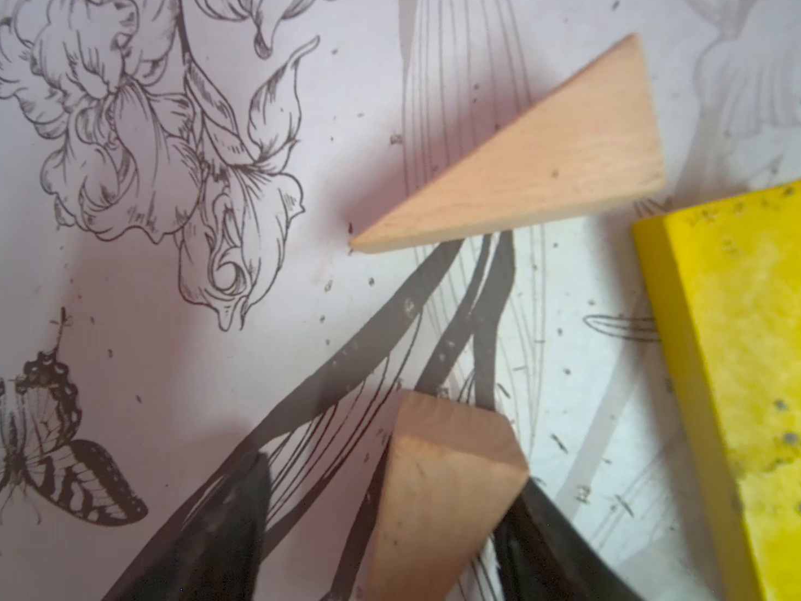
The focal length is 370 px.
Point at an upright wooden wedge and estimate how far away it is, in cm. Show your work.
Pixel: (441, 485)
Endpoints: (381, 494), (500, 520)
Span in the image = sqrt((500 - 381)^2 + (520 - 494)^2) = 122 px
Actual span ≈ 2.4 cm
Depth = focal length * actual span / span in the image = 370 * 2.4 / 122 = 7.3 cm
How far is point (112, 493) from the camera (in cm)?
11.6
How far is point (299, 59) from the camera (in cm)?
10.9
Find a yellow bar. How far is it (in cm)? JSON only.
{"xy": [783, 399], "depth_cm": 7.5}
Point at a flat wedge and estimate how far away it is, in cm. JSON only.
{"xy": [543, 166], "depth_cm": 6.9}
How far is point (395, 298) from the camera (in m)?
0.10
